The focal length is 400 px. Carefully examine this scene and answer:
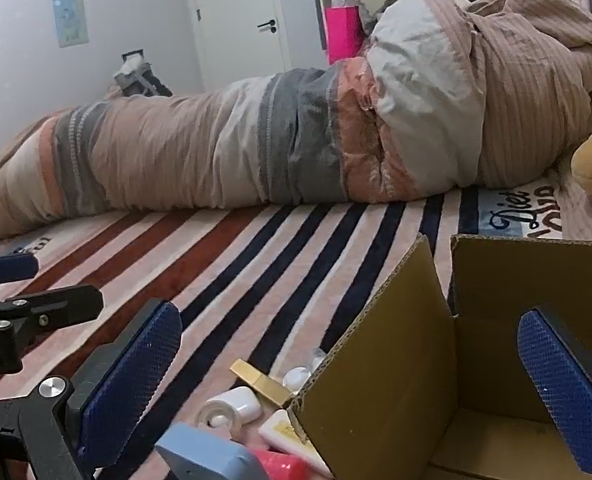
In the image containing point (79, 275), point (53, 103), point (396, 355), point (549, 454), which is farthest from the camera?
point (53, 103)

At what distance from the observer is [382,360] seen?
20.5 centimetres

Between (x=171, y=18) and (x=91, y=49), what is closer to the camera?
(x=91, y=49)

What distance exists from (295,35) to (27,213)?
8.925 ft

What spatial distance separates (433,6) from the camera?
0.555 m

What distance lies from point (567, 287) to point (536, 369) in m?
0.153

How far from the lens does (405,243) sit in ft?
1.904

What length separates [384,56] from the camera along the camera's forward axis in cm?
59.9

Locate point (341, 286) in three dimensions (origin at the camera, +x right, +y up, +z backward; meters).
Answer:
(0.059, -0.062, -0.523)

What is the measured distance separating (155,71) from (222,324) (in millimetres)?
3050

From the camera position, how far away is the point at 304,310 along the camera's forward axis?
0.490 meters

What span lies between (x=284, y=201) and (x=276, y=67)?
108.91 inches

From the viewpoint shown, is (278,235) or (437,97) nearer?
(437,97)

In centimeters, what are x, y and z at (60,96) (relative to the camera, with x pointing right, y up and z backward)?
(-161.4, 89.6, -225.0)

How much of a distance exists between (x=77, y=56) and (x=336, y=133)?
8.311 ft

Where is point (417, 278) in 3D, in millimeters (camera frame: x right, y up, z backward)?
(72, -24, -232)

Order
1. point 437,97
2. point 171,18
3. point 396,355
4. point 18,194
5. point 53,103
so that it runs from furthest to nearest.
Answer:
point 171,18 → point 53,103 → point 18,194 → point 437,97 → point 396,355

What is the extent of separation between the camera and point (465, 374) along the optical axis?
28.3cm

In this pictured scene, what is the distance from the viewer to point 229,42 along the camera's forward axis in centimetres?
320.7

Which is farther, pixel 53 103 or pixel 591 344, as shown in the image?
pixel 53 103

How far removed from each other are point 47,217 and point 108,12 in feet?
7.804

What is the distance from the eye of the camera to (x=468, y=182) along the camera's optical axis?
2.168 ft

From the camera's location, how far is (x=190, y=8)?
3.165 meters
